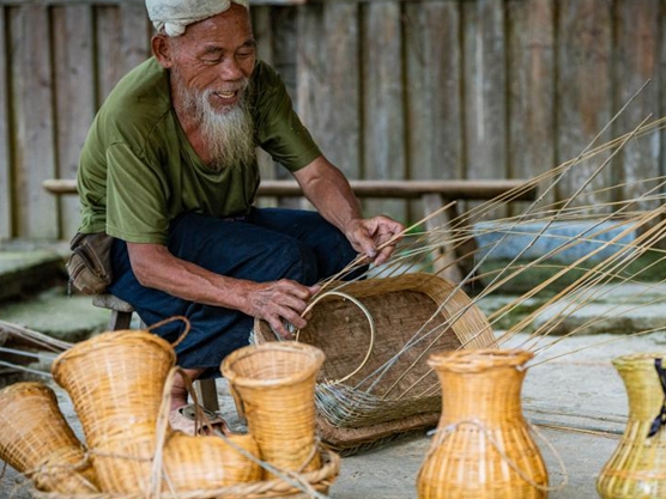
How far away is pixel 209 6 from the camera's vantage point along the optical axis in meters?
3.25

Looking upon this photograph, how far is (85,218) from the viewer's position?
3.54m

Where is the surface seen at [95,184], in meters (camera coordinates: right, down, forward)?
(-0.69, -0.19, 3.49)

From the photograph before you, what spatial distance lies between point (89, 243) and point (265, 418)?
1.27 meters

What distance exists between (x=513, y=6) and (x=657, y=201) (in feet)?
4.12

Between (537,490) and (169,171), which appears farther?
(169,171)

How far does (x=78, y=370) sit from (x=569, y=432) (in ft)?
5.03

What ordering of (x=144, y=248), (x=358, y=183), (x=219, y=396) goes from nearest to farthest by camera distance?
(x=144, y=248) → (x=219, y=396) → (x=358, y=183)

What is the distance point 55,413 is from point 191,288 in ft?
2.16

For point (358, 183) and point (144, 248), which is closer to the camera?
point (144, 248)

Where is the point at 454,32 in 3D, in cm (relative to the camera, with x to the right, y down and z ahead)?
(63, -113, 624)

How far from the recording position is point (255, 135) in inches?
143

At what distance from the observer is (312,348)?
2465 millimetres

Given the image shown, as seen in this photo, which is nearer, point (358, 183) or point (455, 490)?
point (455, 490)

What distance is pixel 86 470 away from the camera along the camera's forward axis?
2.42 m

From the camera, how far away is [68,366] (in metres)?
2.41

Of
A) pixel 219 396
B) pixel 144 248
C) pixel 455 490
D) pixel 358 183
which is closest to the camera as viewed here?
pixel 455 490

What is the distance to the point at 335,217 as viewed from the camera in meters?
3.59

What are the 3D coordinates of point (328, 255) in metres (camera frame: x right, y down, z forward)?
(-0.01, 0.02, 3.50)

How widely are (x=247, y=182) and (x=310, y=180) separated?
21 centimetres

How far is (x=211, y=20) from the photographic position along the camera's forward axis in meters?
3.28

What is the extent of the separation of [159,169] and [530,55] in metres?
3.40

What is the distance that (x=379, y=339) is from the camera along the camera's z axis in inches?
134
